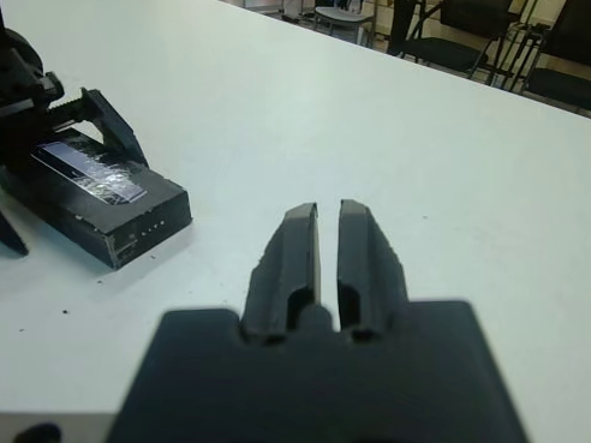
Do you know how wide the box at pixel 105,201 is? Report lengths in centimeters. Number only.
5.9
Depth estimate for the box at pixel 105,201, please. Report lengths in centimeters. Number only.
19.6
